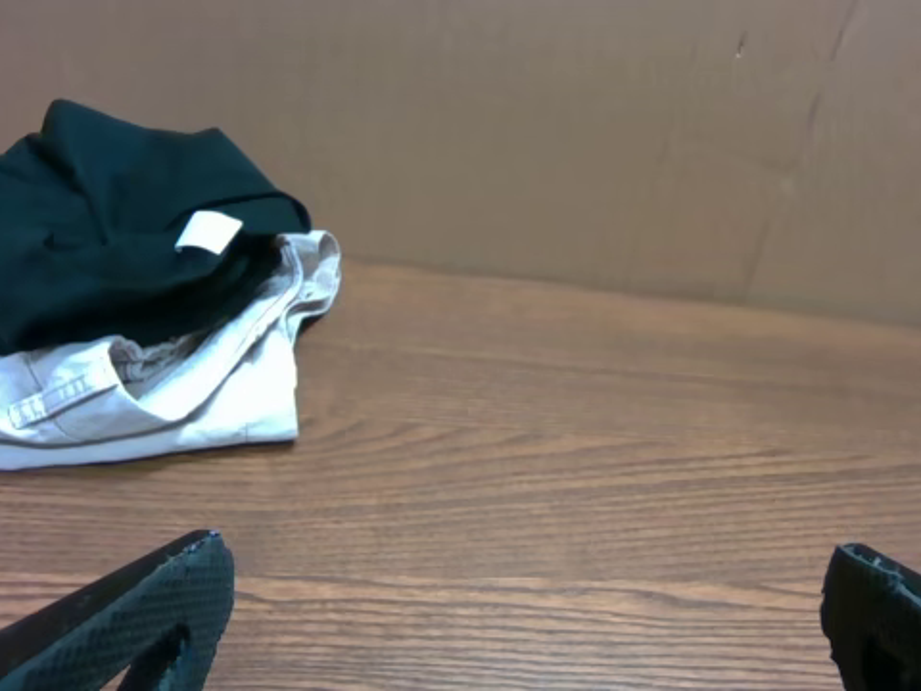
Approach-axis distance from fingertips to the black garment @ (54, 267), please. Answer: 20.7 cm
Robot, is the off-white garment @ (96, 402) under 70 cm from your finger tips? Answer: Yep
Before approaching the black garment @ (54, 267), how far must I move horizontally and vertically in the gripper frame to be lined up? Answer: 22.5 cm left; 2.3 cm down
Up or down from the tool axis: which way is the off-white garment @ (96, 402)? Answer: Down
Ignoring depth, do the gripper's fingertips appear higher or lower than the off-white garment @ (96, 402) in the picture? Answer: Lower
